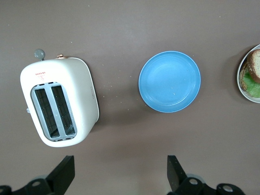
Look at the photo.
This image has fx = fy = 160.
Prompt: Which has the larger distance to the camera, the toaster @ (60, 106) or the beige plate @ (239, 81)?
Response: beige plate

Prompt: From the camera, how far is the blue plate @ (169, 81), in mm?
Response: 521

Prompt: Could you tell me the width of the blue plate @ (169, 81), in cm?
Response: 19.9

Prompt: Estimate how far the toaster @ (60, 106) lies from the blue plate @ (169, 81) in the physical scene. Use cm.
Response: 33.9

